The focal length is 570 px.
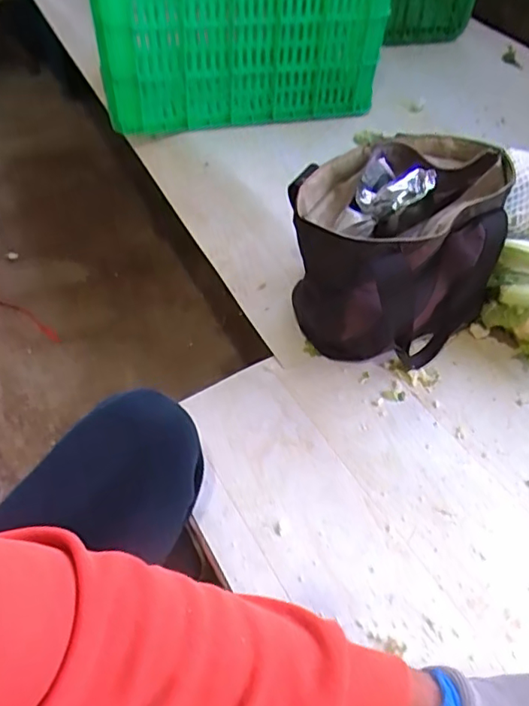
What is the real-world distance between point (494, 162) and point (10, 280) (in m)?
1.011

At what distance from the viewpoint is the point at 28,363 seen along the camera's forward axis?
3.562ft

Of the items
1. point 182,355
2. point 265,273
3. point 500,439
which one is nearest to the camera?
point 500,439

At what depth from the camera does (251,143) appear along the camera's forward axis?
1.091m

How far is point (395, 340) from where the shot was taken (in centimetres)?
65.4

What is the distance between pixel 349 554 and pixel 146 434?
0.795 ft

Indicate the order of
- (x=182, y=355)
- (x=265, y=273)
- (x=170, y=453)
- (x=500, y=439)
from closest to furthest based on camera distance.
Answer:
(x=170, y=453) < (x=500, y=439) < (x=265, y=273) < (x=182, y=355)

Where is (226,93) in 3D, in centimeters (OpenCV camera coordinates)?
(-7.4, -50.4, 109.8)

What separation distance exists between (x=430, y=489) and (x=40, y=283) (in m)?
0.984

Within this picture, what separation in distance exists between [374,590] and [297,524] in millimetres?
93

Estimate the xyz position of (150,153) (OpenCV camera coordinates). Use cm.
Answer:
(-20.9, -36.6, 103.7)

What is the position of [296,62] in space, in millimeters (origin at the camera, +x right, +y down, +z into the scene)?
(62, -565, 1099)

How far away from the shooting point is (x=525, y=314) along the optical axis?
69.1cm

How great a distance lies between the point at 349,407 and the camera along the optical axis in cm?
66.7

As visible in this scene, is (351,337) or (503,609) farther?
(351,337)

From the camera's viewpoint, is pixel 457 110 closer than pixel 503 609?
No

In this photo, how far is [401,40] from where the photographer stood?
1.485 m

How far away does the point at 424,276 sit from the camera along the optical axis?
25.72 inches

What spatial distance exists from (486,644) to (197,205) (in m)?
0.831

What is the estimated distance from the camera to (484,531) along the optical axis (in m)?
0.564

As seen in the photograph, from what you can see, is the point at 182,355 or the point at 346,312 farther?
the point at 182,355

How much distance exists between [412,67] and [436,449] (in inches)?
42.26

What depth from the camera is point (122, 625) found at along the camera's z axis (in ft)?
0.948
